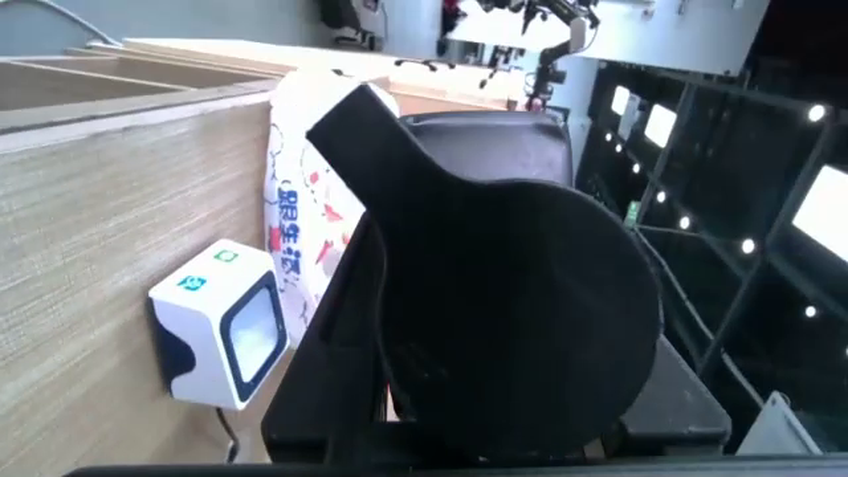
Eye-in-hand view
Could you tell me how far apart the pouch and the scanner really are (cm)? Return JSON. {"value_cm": 16.8}
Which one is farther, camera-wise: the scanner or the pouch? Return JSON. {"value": "pouch"}
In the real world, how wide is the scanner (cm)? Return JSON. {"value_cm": 10.4}
